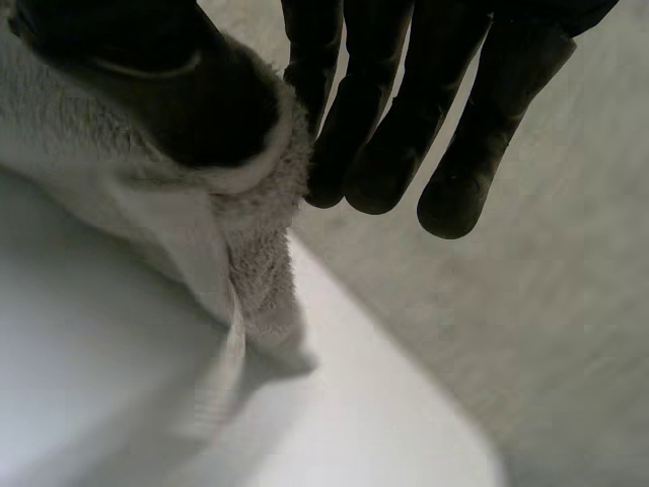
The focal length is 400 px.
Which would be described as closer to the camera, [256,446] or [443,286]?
[256,446]

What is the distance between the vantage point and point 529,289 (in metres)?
0.59

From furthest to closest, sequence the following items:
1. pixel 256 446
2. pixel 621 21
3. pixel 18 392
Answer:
pixel 621 21, pixel 256 446, pixel 18 392

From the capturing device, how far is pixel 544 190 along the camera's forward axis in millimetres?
569

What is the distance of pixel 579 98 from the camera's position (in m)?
0.54

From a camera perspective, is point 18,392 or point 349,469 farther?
point 349,469

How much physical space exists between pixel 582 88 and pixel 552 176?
0.12 meters

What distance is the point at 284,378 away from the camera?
0.46m

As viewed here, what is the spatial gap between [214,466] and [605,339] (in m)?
0.55

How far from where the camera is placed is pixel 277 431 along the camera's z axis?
1.313 feet

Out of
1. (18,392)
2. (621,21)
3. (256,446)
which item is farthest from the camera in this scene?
(621,21)

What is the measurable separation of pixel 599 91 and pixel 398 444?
542mm

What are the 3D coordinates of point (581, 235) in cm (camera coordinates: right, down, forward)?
(36.7, -0.6, 55.8)

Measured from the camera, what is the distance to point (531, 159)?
0.57 meters

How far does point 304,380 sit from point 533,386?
36.6 cm

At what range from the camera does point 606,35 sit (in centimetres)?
52.6

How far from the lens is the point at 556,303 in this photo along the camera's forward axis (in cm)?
57.7

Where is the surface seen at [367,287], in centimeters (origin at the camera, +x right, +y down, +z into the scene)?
(7.8, 8.0, 67.2)

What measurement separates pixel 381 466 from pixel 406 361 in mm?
218

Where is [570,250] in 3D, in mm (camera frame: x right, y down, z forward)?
(355, 14, 565)

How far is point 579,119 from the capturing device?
1.790 ft

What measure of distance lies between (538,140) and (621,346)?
12.26 inches

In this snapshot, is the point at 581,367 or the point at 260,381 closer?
the point at 260,381
